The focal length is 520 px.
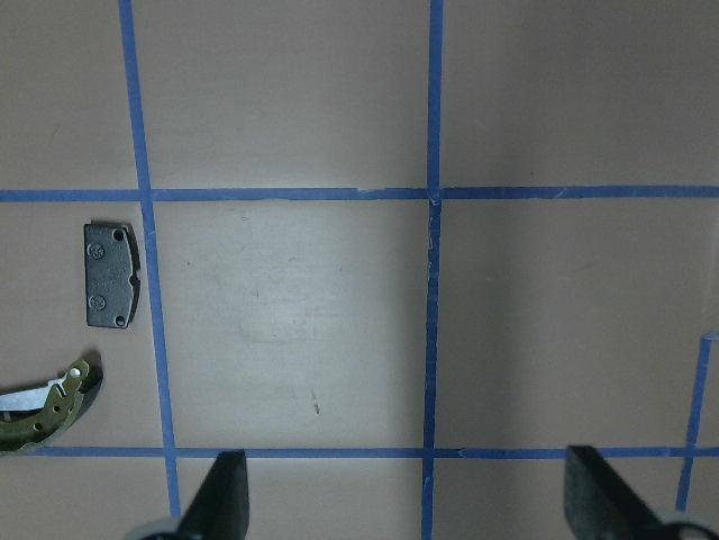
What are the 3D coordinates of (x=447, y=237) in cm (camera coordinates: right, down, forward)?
(7.2, -2.9, 43.9)

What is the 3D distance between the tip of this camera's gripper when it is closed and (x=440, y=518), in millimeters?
388

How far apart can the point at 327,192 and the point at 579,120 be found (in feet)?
0.689

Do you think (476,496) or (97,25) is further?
(476,496)

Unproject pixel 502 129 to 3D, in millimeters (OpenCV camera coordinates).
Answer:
(113, -114, 419)

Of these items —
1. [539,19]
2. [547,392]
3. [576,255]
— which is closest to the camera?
[539,19]

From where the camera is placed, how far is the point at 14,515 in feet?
1.657

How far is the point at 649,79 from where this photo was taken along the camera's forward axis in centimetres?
40.8

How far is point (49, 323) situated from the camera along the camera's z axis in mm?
460

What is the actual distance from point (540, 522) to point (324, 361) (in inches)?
10.34

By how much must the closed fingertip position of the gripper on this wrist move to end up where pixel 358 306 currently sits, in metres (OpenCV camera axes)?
(-0.016, -0.028, 0.293)

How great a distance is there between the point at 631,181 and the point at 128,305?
0.434 metres

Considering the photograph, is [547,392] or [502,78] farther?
[547,392]

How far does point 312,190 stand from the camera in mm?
431

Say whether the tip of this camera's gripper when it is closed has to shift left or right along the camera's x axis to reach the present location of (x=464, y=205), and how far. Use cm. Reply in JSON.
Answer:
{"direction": "right", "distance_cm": 7.2}

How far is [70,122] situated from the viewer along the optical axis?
422mm

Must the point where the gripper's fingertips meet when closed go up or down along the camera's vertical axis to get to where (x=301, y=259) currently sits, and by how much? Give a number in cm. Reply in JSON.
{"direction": "up", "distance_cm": 6.8}

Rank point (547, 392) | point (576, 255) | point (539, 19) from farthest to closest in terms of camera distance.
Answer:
point (547, 392), point (576, 255), point (539, 19)

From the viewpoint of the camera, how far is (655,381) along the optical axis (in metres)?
0.465

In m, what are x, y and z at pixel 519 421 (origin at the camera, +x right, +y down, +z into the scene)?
(0.143, 0.136, 0.476)

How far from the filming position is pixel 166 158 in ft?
1.401

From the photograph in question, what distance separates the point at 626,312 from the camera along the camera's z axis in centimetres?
45.1

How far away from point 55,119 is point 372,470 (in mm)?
409

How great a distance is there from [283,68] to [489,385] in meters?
0.321

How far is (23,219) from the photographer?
1.443 ft

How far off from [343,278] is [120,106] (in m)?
0.227
